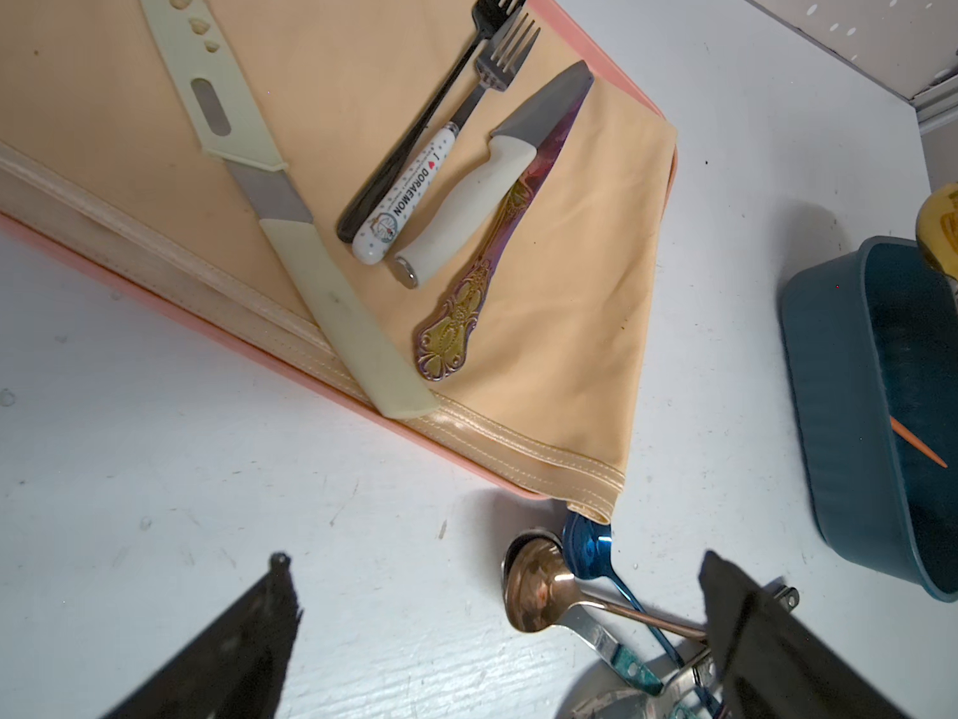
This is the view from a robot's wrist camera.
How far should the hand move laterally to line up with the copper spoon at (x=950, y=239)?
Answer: right 12.8 inches
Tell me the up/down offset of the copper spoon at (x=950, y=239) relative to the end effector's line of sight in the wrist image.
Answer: up 0.3 inches
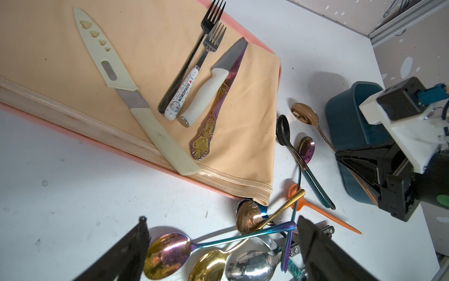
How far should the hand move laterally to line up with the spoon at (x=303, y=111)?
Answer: right 6.3 inches
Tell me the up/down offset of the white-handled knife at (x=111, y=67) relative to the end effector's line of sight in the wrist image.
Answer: up 2.9 inches
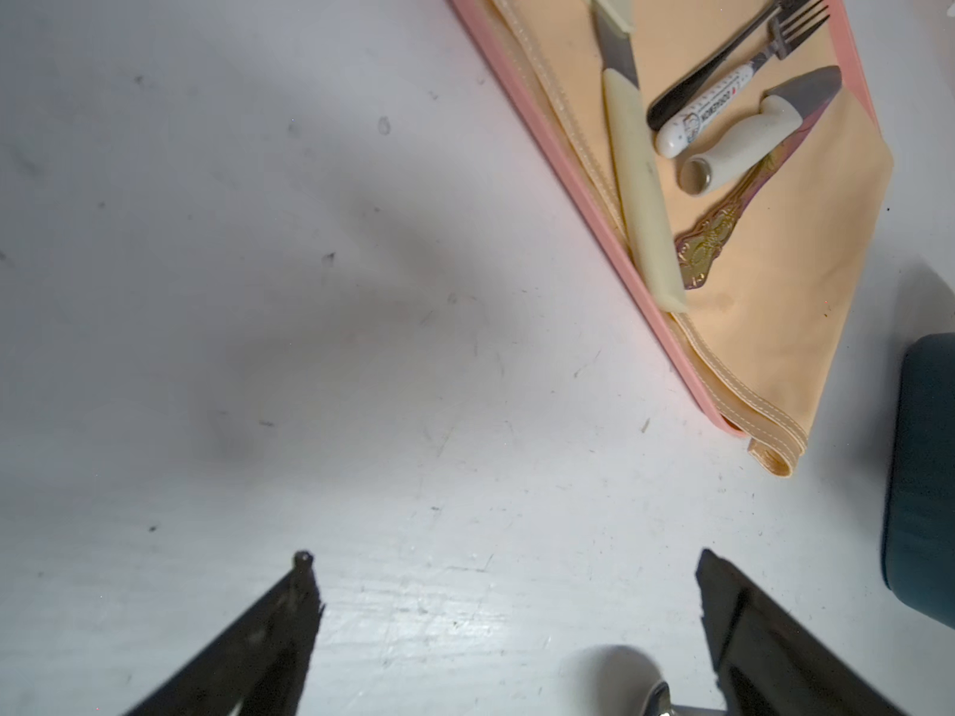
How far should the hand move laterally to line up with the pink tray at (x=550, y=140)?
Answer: right 0.6 inches
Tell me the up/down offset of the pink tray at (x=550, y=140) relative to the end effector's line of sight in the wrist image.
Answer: up 3.4 inches
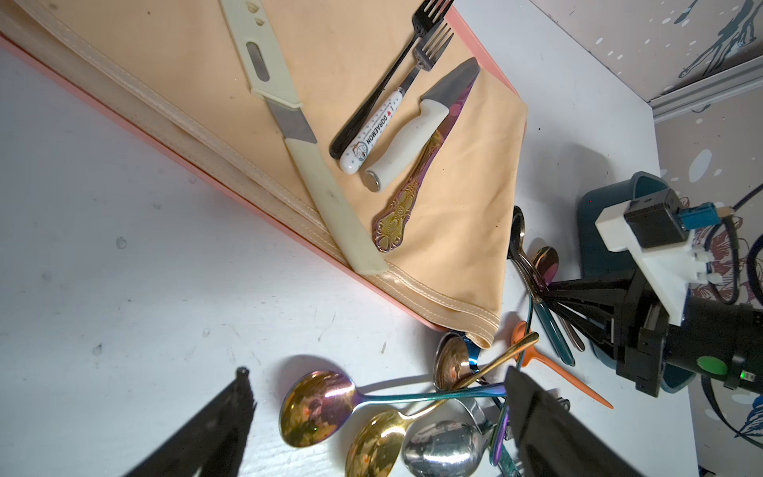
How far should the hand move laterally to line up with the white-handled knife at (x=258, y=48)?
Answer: left 3.1 inches
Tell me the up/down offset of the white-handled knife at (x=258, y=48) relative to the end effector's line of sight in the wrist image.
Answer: up 4.3 inches
